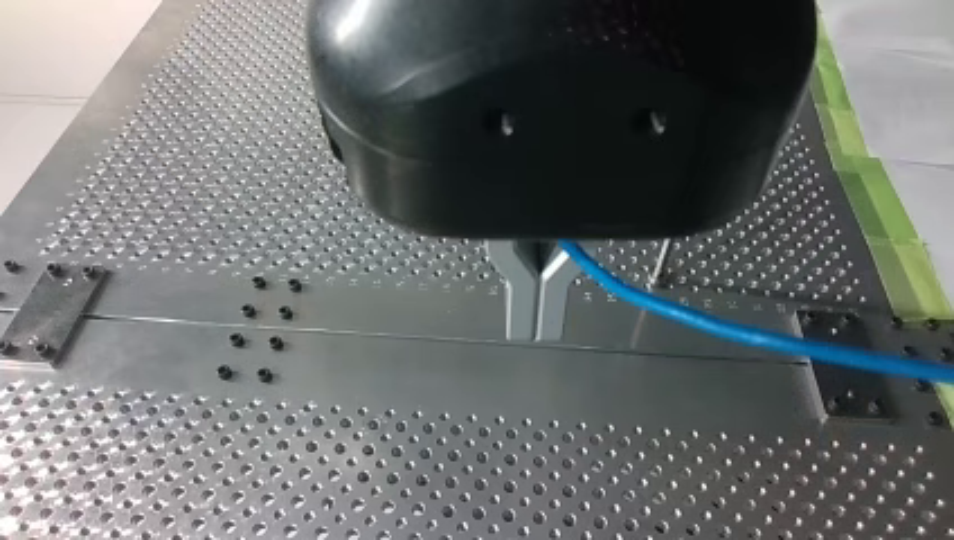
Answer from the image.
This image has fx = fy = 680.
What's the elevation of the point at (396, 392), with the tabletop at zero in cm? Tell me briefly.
Measured up from the tabletop, the point at (396, 392) is at 0.0 cm.
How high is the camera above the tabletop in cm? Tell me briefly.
The lens's height over the tabletop is 43.9 cm.
